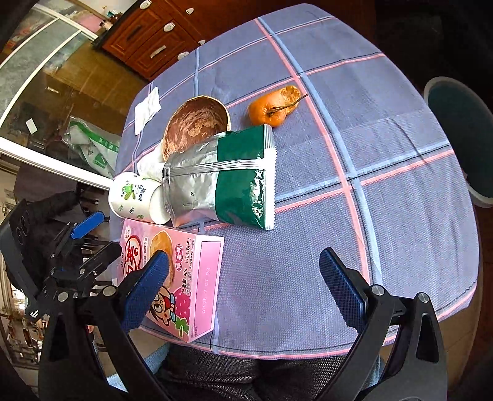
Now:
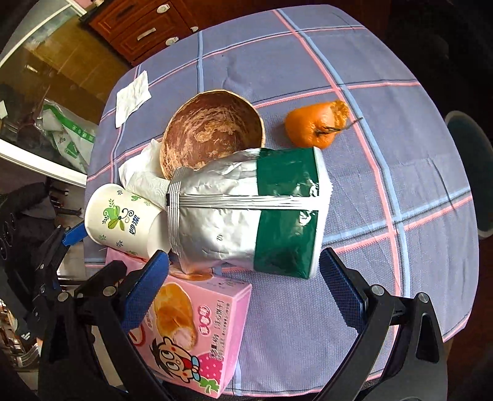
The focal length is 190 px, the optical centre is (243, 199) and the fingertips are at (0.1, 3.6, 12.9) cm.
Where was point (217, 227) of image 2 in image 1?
[191, 186]
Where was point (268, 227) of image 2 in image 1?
[223, 183]
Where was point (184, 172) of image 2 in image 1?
[174, 155]
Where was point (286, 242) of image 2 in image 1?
[238, 194]
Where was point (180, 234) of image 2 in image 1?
[169, 195]
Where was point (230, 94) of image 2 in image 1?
[207, 97]
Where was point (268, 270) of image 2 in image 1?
[229, 219]
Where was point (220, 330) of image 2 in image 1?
[188, 264]
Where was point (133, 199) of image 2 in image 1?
[143, 179]
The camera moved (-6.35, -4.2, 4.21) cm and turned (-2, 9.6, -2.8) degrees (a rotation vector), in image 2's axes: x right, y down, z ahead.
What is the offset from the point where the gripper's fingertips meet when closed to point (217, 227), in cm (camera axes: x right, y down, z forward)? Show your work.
In image 1: (191, 186)
Lens distortion: small
Corrected for the turn = (191, 186) rotated by (2, -9.6, 2.8) degrees = (155, 175)
Disparity in x = 155 − 217 = -62 px
Pixels from centre = 155 − 243 = -88 px
Depth = (focal length × move right − pixels from centre × move ahead) ÷ disparity = (190 × (-6.35) − (-88) × 4.21) ÷ (-62) = (-1206.5 − (-370.48)) ÷ (-62) = -836.02 ÷ (-62) = 13.5 cm
Right of the camera = (x − centre x) × depth ÷ focal length = (217 − 243) × 13.5 ÷ 190 = -1.8 cm
Down from the camera = (y − centre y) × depth ÷ focal length = (227 − 199) × 13.5 ÷ 190 = 2.0 cm
Offset = (right, down, depth) − fingertips = (-1.8, 2.0, 13.5) − (0.1, 3.6, 12.9) = (-1.9, -1.6, 0.6) cm
Is that point where the fingertips would close? maybe
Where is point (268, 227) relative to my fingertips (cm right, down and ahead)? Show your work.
In image 1: (223, 183)
Lens distortion: small
Corrected for the turn = (223, 183) rotated by (2, -9.6, 2.8) degrees = (191, 174)
Disparity in x = 191 − 268 = -77 px
Pixels from centre = 191 − 243 = -52 px
Depth = (focal length × move right − pixels from centre × move ahead) ÷ disparity = (190 × (-6.35) − (-52) × 4.21) ÷ (-77) = (-1206.5 − (-218.92)) ÷ (-77) = -987.58 ÷ (-77) = 12.8 cm
Right of the camera = (x − centre x) × depth ÷ focal length = (268 − 243) × 12.8 ÷ 190 = 1.7 cm
Down from the camera = (y − centre y) × depth ÷ focal length = (227 − 199) × 12.8 ÷ 190 = 1.9 cm
Offset = (right, down, depth) − fingertips = (1.7, 1.9, 12.8) − (0.1, 3.6, 12.9) = (1.6, -1.7, -0.1) cm
Is that point where the fingertips would close? maybe
